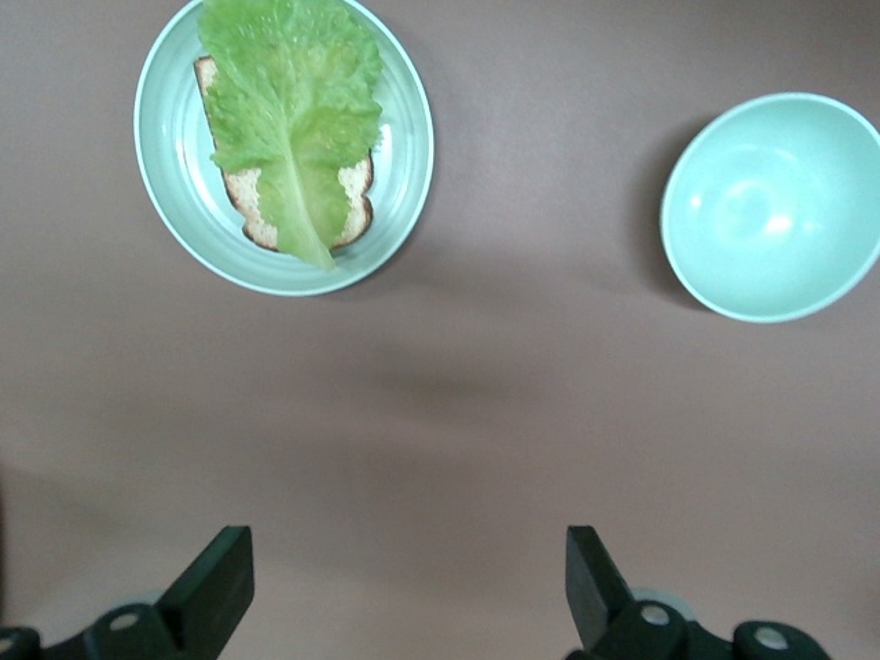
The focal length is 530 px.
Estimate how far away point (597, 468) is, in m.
0.426
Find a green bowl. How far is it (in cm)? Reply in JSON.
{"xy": [772, 209], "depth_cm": 35.7}
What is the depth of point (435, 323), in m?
0.402
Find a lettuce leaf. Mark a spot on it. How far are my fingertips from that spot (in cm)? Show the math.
Where the fingertips would meet: pixel (410, 537), depth ≈ 16.4 cm
Lettuce leaf: pixel (294, 110), depth ≈ 33.4 cm
Forward = object depth - fingertip depth = 33.4 - 16.4 = 17.0 cm
Right of the fingertips ≈ -8.4 cm
Down from the fingertips ≈ -20.4 cm
Straight-line distance = √(forward² + right² + down²) = √(17.0² + (-8.4)² + (-20.4)²) = 27.9 cm
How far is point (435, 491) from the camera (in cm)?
43.8
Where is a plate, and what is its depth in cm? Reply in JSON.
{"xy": [172, 136], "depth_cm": 36.1}
